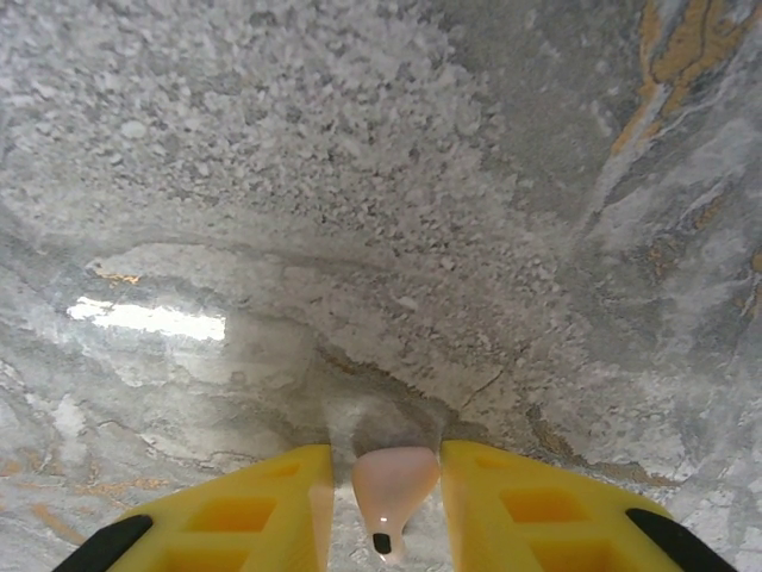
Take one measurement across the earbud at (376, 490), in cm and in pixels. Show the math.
Physical size ≈ 1.4 cm
Edges: (351, 479), (416, 509)
Size in the image = √((416 − 351)² + (509 − 479)²) = 72 px
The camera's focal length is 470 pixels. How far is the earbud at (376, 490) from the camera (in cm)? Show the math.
Distance = focal length × physical size / size in the image = 470 × 1.4 / 72 = 9.1 cm
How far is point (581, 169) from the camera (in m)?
0.07
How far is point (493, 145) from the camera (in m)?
0.07
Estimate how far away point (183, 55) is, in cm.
6.2
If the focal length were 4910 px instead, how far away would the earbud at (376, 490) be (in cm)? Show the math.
Distance = focal length × physical size / size in the image = 4910 × 1.4 / 72 = 95.5 cm
